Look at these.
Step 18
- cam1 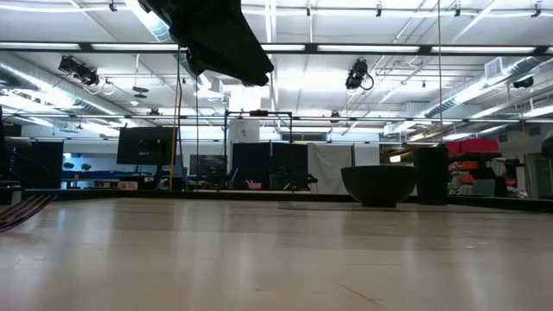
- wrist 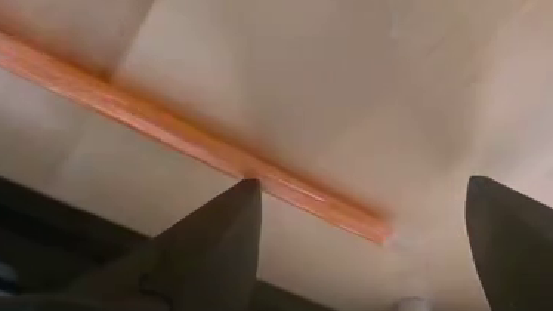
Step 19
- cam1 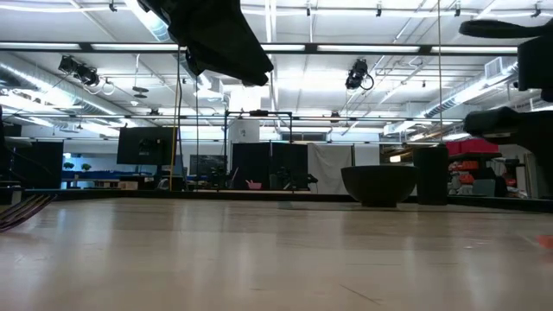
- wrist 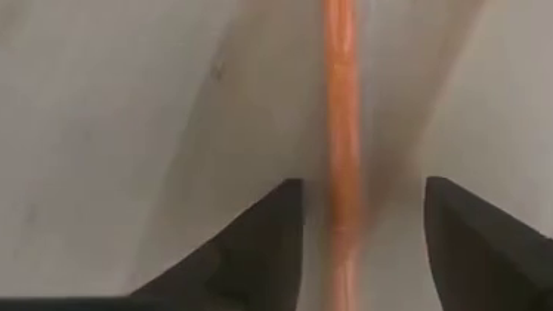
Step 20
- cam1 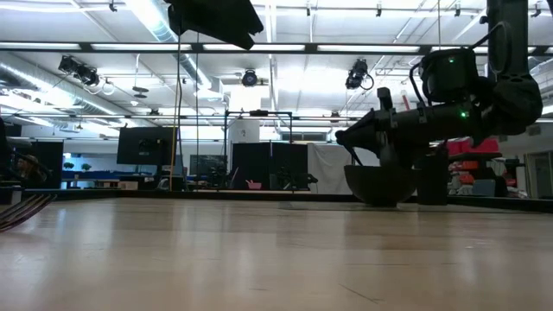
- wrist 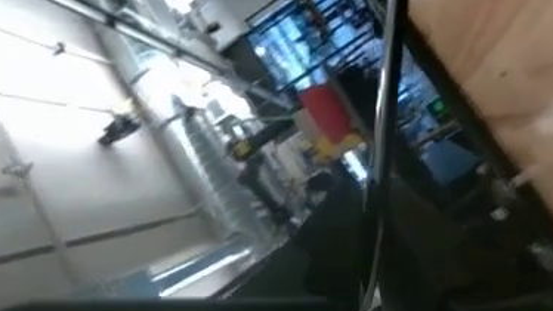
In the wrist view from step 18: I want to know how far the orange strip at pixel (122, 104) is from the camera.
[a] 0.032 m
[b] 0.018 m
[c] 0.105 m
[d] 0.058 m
c
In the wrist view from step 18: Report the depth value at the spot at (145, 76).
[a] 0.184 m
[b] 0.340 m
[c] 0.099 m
c
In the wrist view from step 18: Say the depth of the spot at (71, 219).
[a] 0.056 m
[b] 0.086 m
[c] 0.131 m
c
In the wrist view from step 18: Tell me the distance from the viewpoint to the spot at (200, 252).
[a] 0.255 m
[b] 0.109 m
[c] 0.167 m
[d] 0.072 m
d
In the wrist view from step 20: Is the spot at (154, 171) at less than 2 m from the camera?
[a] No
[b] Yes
a
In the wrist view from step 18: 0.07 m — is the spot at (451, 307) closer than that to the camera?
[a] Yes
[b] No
b
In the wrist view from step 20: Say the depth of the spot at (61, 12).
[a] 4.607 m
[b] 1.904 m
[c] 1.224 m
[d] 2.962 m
a
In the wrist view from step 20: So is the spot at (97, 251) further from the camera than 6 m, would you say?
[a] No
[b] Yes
a
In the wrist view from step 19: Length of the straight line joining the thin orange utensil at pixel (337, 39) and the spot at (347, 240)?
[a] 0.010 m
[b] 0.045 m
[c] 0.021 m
b
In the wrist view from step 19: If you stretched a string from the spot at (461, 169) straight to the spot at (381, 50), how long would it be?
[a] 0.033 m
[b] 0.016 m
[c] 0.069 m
a
